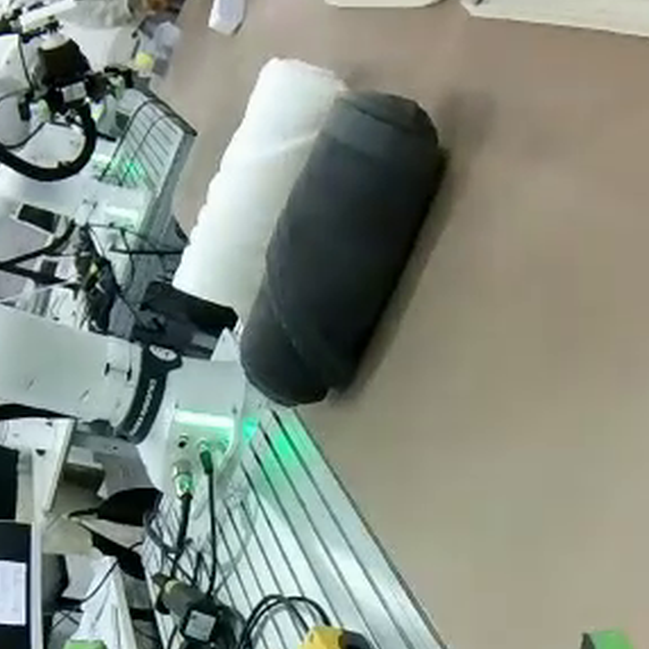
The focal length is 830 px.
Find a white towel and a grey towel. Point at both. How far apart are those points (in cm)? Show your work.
White towel: at (253, 159), depth: about 63.2 cm
Grey towel: at (341, 243), depth: about 49.4 cm
Offset in the image plane: about 12.9 cm
Depth offset = 63.2 - 49.4 = 13.8 cm
Straight-line distance = sqrt(offset in the image plane^2 + depth offset^2) = sqrt(12.9^2 + 13.8^2) = 18.9 cm
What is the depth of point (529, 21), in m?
0.466
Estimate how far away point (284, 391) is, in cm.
53.6
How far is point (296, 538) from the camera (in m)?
0.869
